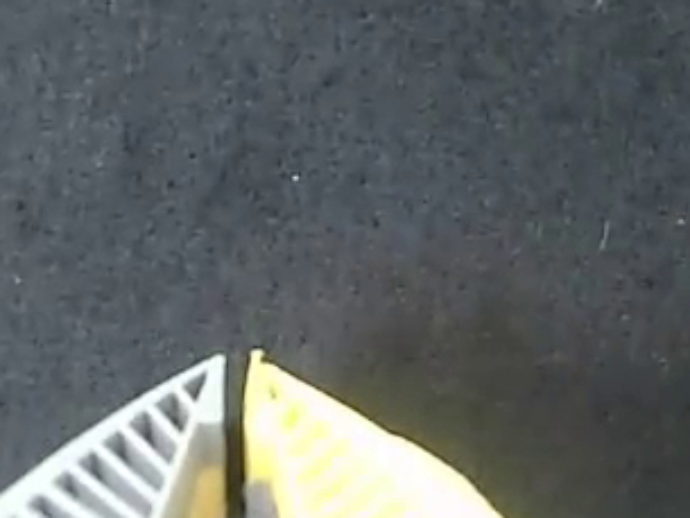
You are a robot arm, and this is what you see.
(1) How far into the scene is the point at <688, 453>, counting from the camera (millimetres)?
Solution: 142 millimetres
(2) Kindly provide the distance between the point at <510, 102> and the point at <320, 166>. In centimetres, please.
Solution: 3.0 centimetres
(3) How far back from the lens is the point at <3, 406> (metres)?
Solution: 0.153 metres
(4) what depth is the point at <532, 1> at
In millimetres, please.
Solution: 156 millimetres
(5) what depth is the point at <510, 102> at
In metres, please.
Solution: 0.154 metres
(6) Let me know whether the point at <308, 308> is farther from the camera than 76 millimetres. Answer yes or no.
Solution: yes
